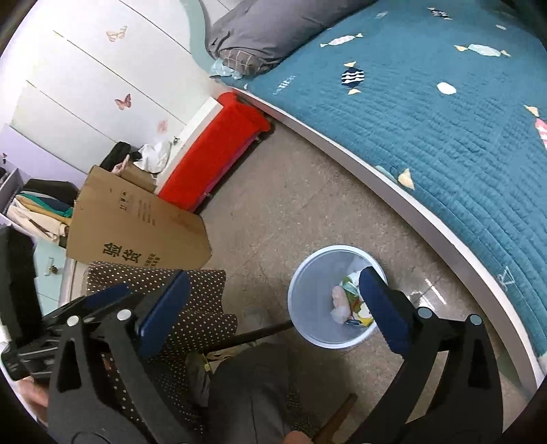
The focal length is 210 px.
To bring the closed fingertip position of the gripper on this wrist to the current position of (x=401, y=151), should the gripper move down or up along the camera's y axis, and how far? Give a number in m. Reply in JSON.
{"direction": "up", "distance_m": 0.134}

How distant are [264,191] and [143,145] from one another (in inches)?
38.30

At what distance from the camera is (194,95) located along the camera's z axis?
1220 millimetres

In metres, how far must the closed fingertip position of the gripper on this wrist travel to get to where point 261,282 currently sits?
0.839

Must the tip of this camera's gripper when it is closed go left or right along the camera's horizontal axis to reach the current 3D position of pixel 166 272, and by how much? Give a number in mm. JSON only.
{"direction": "left", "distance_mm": 228}

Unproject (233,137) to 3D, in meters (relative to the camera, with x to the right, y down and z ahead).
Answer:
(-0.248, -0.433, 1.194)

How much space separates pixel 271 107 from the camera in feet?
2.180

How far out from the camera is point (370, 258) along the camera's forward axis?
420 millimetres

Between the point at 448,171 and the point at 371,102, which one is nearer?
the point at 448,171

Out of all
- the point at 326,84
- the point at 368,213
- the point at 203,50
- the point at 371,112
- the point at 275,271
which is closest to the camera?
the point at 371,112

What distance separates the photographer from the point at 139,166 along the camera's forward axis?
1.141 metres

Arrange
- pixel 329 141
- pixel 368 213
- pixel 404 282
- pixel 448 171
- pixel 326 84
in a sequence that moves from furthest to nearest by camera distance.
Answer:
pixel 368 213 > pixel 404 282 > pixel 326 84 > pixel 329 141 > pixel 448 171

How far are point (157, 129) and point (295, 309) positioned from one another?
1.426 meters

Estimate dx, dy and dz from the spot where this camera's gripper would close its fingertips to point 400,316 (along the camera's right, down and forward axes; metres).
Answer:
(0.047, 0.004, -0.066)

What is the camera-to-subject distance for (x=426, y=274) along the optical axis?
52.0cm

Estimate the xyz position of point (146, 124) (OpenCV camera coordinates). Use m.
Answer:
(-0.896, -0.598, 1.185)

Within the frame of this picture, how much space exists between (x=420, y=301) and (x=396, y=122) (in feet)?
1.763

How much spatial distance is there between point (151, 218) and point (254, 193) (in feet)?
1.928

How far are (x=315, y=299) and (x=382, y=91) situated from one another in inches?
23.14

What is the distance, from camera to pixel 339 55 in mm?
514

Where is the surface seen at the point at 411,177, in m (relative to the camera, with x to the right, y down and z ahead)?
(0.211, -0.050, 0.273)

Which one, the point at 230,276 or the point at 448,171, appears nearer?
the point at 448,171

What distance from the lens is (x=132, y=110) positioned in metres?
1.067

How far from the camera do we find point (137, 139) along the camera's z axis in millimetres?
1209

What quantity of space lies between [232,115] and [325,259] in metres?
0.955

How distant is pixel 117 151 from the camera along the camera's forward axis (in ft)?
3.469

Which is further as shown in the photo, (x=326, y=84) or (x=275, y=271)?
(x=275, y=271)
